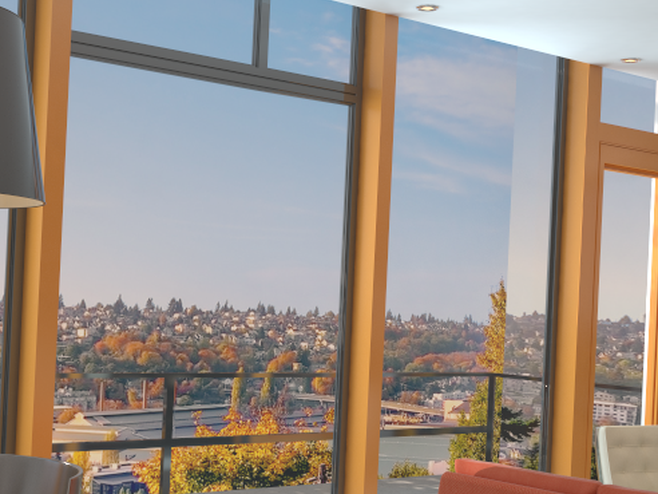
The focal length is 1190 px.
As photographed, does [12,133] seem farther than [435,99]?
No

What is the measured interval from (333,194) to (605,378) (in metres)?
2.83

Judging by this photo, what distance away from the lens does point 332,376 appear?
23.3 feet

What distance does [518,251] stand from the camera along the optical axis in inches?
325

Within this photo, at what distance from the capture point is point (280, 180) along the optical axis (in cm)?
683

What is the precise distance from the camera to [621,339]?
8878 millimetres

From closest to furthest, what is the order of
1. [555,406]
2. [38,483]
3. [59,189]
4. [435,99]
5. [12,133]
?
[12,133], [38,483], [59,189], [435,99], [555,406]

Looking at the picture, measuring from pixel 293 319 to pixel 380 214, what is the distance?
0.82m

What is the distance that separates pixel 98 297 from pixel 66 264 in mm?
257

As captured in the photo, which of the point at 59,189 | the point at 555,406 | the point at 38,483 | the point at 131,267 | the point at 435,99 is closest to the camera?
the point at 38,483

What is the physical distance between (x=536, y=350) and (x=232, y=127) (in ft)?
9.80

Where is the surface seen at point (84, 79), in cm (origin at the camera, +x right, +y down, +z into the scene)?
(-124, -85, 596)

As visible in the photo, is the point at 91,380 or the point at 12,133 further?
the point at 91,380

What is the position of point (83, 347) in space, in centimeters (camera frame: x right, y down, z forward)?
(-125, 51, 595)

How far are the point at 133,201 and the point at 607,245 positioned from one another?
3982 mm

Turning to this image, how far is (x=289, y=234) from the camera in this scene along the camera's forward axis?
6879 millimetres

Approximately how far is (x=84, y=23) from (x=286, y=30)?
134cm

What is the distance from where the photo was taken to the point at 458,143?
7.84m

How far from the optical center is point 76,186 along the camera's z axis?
233 inches

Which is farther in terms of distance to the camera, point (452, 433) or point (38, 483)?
point (452, 433)

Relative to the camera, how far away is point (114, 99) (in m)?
6.08

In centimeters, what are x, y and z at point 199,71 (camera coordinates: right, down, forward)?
(-70, -95, 641)

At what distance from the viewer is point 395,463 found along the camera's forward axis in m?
7.45
